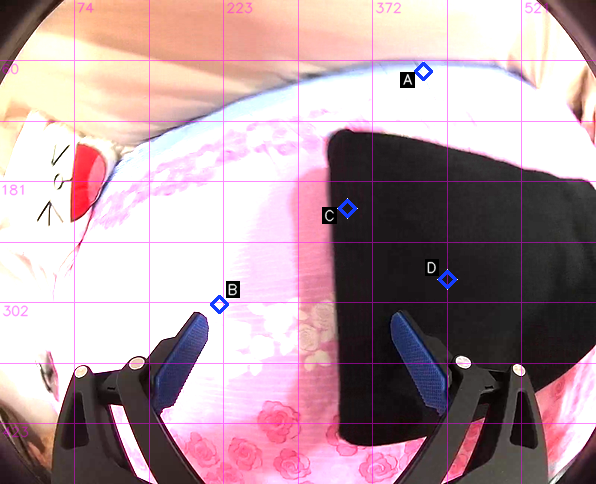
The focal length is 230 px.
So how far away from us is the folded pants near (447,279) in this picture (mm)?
137 millimetres

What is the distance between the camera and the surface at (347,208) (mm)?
172 millimetres

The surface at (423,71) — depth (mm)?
278 millimetres

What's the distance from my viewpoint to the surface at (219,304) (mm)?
207 millimetres

